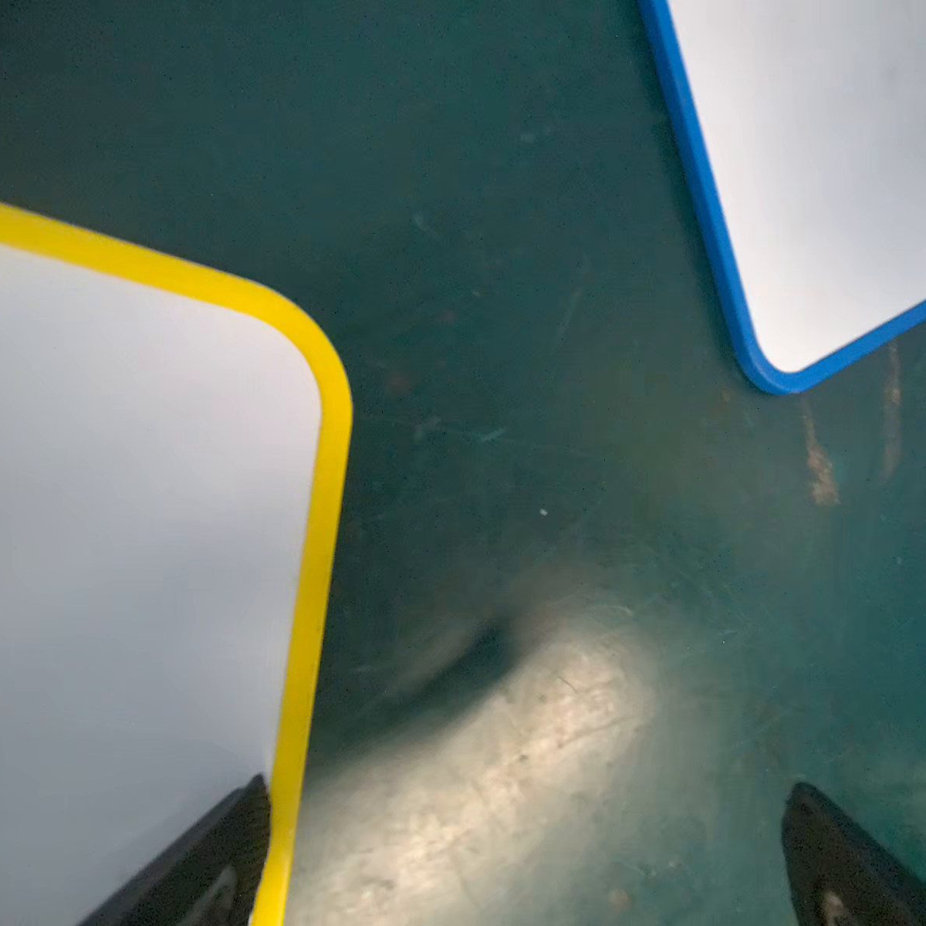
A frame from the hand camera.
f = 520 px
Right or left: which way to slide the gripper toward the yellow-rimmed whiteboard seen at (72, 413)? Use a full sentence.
To reach the yellow-rimmed whiteboard seen at (72, 413), the hand has to go left.
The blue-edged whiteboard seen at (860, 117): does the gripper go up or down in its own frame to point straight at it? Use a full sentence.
For pointing at the blue-edged whiteboard seen at (860, 117), the required vertical shift in the gripper's frame is up.
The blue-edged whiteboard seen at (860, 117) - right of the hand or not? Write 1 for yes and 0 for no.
1
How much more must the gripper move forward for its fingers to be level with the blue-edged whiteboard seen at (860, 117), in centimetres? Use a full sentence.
Measured along the approach axis, the fingertips are short of the blue-edged whiteboard seen at (860, 117) by 13.6 cm.
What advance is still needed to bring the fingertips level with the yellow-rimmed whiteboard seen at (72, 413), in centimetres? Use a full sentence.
The gripper's remaining advance to be level with the yellow-rimmed whiteboard seen at (72, 413) is 2.0 cm.
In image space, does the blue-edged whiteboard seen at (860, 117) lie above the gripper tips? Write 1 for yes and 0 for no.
1.
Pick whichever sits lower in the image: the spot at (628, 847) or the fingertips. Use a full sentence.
In the image, the spot at (628, 847) appears lower than the fingertips.
